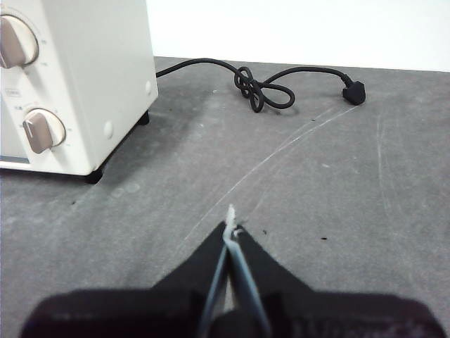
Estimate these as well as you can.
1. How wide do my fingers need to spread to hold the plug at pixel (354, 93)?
The plug at pixel (354, 93): about 3.4 centimeters.
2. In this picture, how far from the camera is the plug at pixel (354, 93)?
51.6 centimeters.
